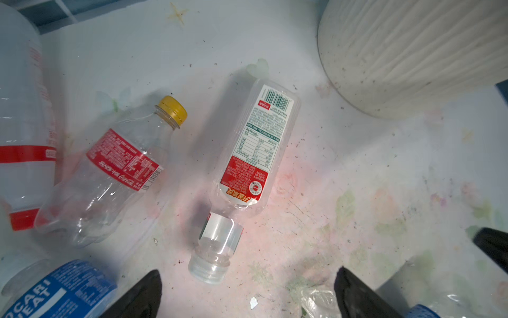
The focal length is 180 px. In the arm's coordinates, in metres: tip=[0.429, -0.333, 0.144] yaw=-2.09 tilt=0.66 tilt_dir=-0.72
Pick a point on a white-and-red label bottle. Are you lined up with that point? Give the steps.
White-and-red label bottle: at (255, 154)
Going straight down, the gripper lands at: (234, 236)
Error right in the image ~ 0.018 m
Error up in the image ~ 0.078 m
Image right, in the arm's axes = (cos(yaw), sin(yaw)) = (cos(-2.09), sin(-2.09)) = (-0.496, -0.868)
Image up, in the arm's axes = (-sin(yaw), cos(yaw)) = (0.868, -0.496)
Move = error right * image right + error up * image up = 0.018 * (-0.496, -0.868) + 0.078 * (0.868, -0.496) = (0.059, -0.054) m
Target = tip + move = (0.429, -0.333) + (0.059, -0.054) = (0.488, -0.387) m
Length of the move = sqrt(0.059**2 + (-0.054)**2) = 0.080 m
Lined up (within 0.02 m)? 0.080 >= 0.02, so no
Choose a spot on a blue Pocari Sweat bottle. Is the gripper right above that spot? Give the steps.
Blue Pocari Sweat bottle: at (54, 292)
Going straight down, the gripper lands at: (234, 236)
Error right in the image ~ -0.146 m
Error up in the image ~ -0.032 m
Image right, in the arm's axes = (cos(yaw), sin(yaw)) = (cos(-2.09), sin(-2.09)) = (-0.496, -0.868)
Image up, in the arm's axes = (-sin(yaw), cos(yaw)) = (0.868, -0.496)
Move = error right * image right + error up * image up = -0.146 * (-0.496, -0.868) + (-0.032) * (0.868, -0.496) = (0.045, 0.143) m
Target = tip + move = (0.429, -0.333) + (0.045, 0.143) = (0.474, -0.190) m
Length of the move = sqrt(0.045**2 + 0.143**2) = 0.150 m
Lined up (within 0.02 m)? 0.150 >= 0.02, so no
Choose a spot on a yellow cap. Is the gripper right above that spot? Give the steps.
Yellow cap: at (173, 110)
Going straight down, the gripper lands at: (234, 236)
Error right in the image ~ -0.067 m
Error up in the image ~ 0.125 m
Image right, in the arm's axes = (cos(yaw), sin(yaw)) = (cos(-2.09), sin(-2.09)) = (-0.496, -0.868)
Image up, in the arm's axes = (-sin(yaw), cos(yaw)) = (0.868, -0.496)
Move = error right * image right + error up * image up = -0.067 * (-0.496, -0.868) + 0.125 * (0.868, -0.496) = (0.142, -0.004) m
Target = tip + move = (0.429, -0.333) + (0.142, -0.004) = (0.571, -0.337) m
Length of the move = sqrt(0.142**2 + (-0.004)**2) = 0.142 m
Lined up (within 0.02 m)? 0.142 >= 0.02, so no
